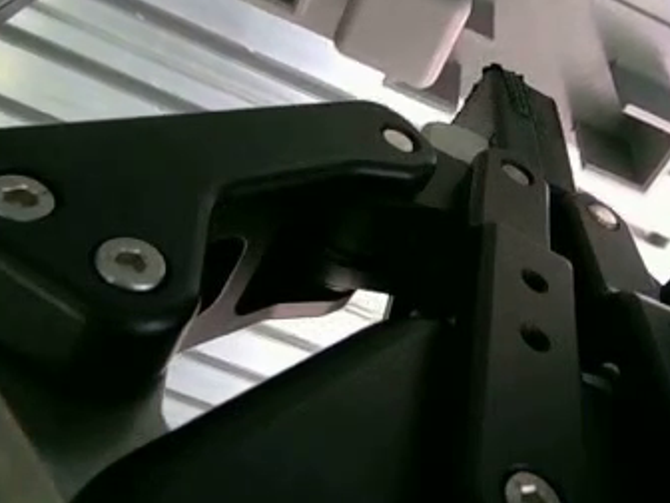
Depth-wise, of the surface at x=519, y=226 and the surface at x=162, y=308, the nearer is the surface at x=162, y=308.
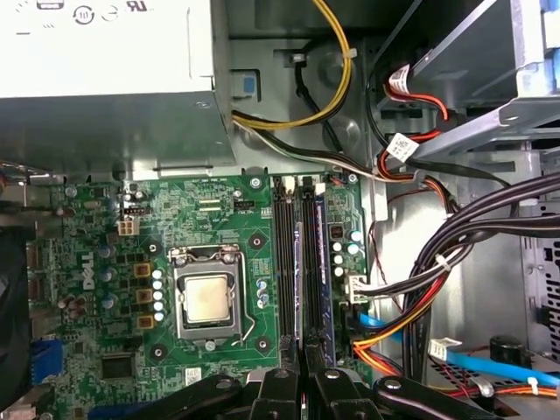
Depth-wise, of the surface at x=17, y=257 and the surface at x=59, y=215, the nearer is the surface at x=17, y=257.
